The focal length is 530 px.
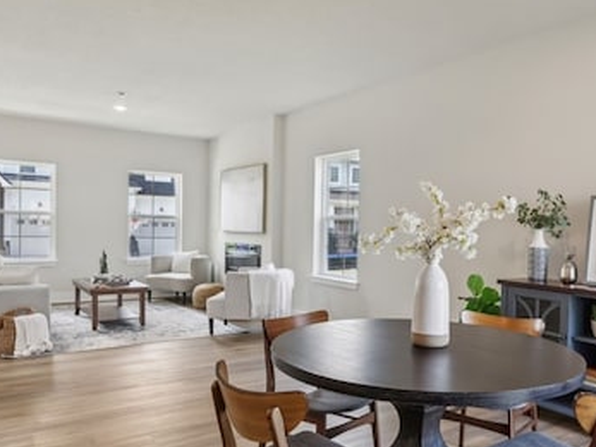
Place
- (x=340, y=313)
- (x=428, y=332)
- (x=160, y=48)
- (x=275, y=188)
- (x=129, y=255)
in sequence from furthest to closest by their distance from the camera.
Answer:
(x=129, y=255), (x=275, y=188), (x=340, y=313), (x=160, y=48), (x=428, y=332)

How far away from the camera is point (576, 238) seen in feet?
11.2

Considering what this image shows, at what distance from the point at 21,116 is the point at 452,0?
6.63 meters

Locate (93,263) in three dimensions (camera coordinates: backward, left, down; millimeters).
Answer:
(-8522, 3138, 636)

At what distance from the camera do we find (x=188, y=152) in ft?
30.1

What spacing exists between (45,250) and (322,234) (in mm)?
4422

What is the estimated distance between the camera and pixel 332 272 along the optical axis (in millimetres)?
6265

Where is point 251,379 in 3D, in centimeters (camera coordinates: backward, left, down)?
(-419, 35, 123)

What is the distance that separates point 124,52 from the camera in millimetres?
4704

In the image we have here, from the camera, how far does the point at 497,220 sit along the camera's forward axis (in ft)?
13.0

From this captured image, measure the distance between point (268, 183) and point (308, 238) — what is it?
1.05 metres

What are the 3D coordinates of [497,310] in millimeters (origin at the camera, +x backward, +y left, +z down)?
(-3570, -1404, 610)

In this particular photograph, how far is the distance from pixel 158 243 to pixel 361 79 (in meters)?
5.16

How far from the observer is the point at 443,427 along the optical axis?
316 centimetres

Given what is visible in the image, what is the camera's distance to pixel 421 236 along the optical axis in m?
2.08

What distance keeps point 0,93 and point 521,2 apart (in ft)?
19.0

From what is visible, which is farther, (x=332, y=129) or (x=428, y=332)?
(x=332, y=129)

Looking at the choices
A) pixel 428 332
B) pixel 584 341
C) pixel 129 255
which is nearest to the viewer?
pixel 428 332

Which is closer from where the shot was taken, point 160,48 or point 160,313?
point 160,48

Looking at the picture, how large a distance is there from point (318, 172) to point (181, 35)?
2.57 meters

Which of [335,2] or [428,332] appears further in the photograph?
[335,2]

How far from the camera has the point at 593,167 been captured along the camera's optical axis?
3.35 m

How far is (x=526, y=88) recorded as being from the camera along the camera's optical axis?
3.82m
